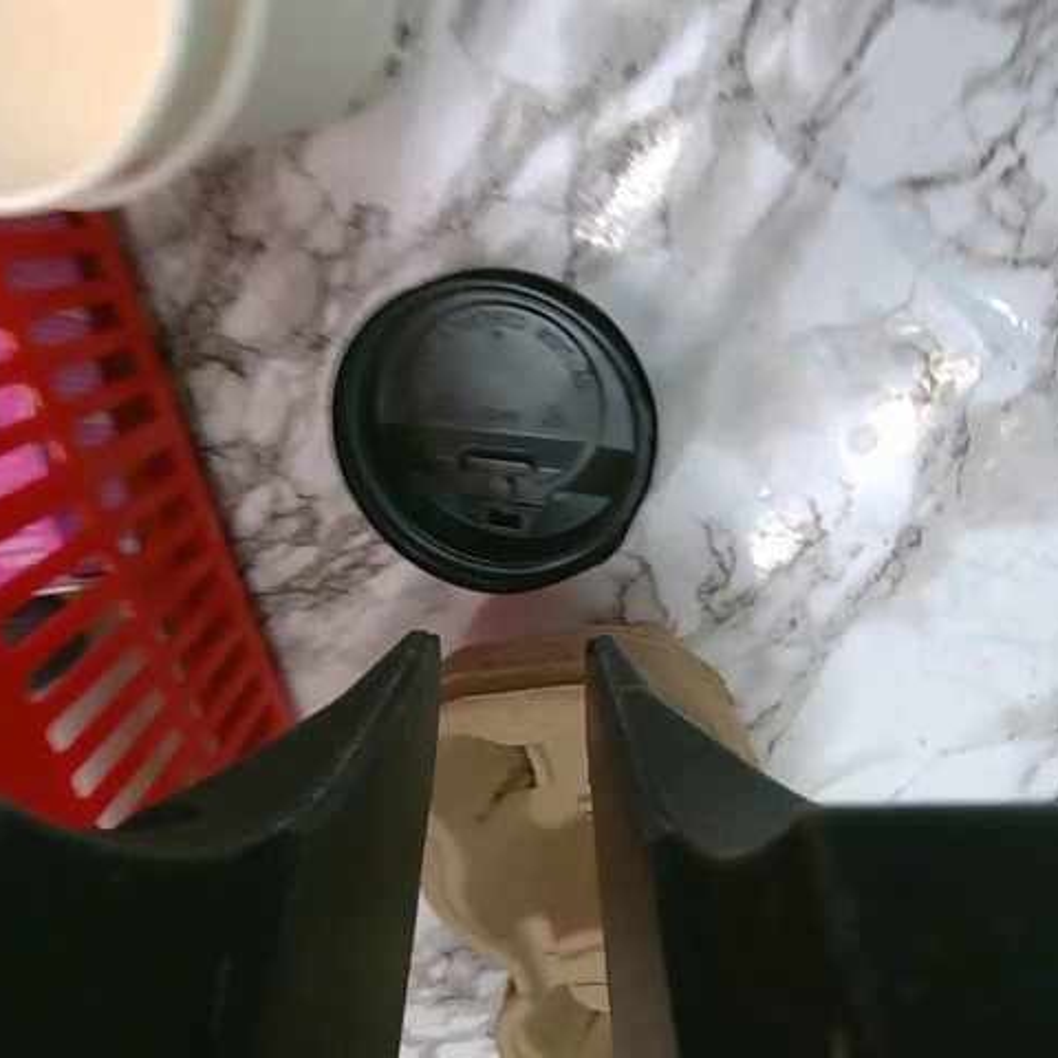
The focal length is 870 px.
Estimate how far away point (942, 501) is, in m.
0.25
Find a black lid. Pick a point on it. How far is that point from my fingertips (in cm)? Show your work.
Where the fingertips would meet: at (511, 648), depth: about 14.9 cm
Black lid: at (490, 402), depth: about 25.0 cm
Ahead = object depth - fingertip depth = 25.0 - 14.9 = 10.1 cm
Right of the fingertips: about -1.0 cm
Down from the fingertips: about -5.8 cm
Straight-line distance = sqrt(ahead^2 + right^2 + down^2) = sqrt(10.1^2 + (-1.0)^2 + (-5.8)^2) = 11.7 cm
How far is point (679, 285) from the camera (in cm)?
23.8
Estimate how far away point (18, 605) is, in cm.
20.6
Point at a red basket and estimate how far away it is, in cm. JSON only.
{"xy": [49, 644], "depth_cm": 21.4}
